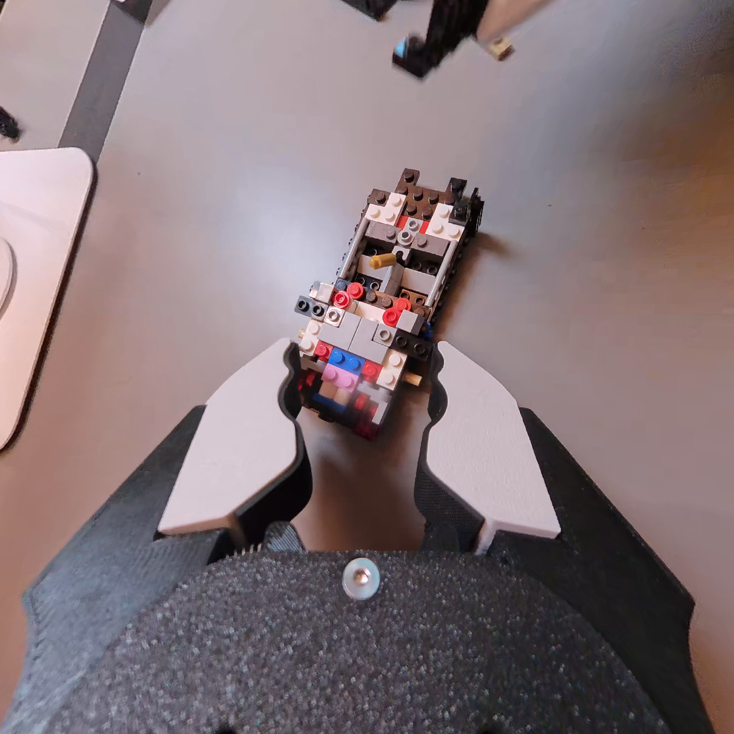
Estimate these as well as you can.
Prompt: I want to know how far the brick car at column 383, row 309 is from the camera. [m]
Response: ~0.138 metres.

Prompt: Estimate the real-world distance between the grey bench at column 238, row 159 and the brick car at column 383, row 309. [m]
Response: ~0.148 metres.

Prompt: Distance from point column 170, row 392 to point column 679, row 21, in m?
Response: ~0.313 metres.

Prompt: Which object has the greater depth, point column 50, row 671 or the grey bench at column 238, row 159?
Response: The grey bench at column 238, row 159.

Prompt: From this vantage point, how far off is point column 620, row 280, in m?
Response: ~0.132 metres.

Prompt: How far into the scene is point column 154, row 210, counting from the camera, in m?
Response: ~0.204 metres.

